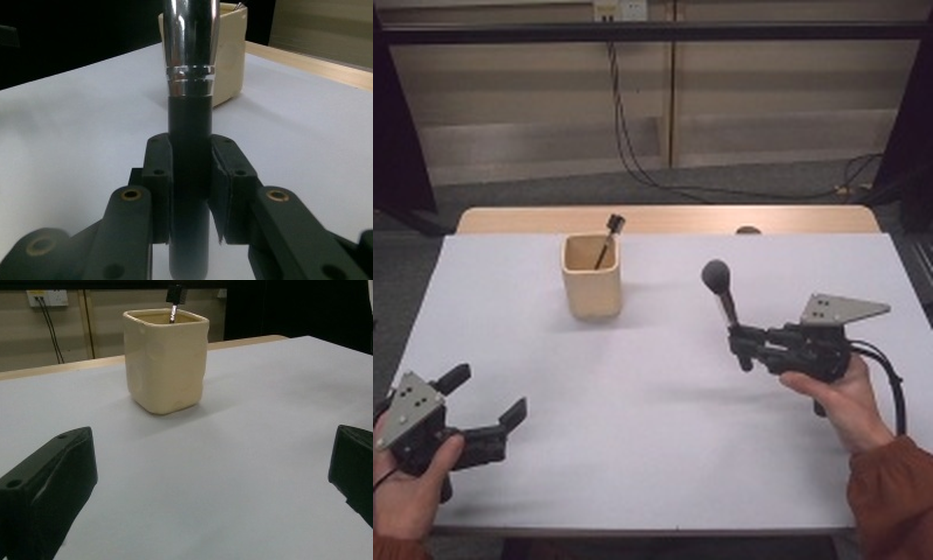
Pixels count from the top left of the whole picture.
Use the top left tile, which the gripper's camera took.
Operator: closer one? the shiny silver collar near (189, 47) / the point at (127, 78)
Robot: shiny silver collar near (189, 47)
Operator: Check which of the point at (282, 97) and the point at (60, 197) is farther from the camera.
Robot: point at (282, 97)
Operator: What is the Euclidean distance between the point at (127, 78) and the shiny silver collar near (189, 47)? (in cm)
Robot: 37.6
Operator: Depth of the point at (62, 121) from the viewer? (in cm)
Robot: 33.2
Operator: Which of the point at (50, 99) and the point at (353, 30) is at the front, depth-wise?
Robot: point at (50, 99)
Operator: Depth of the point at (322, 84) from the viewer? (in cm)
Robot: 34.9
Operator: Distance between the point at (50, 99) and the point at (282, 97) please
(in cm)
Robot: 34.4
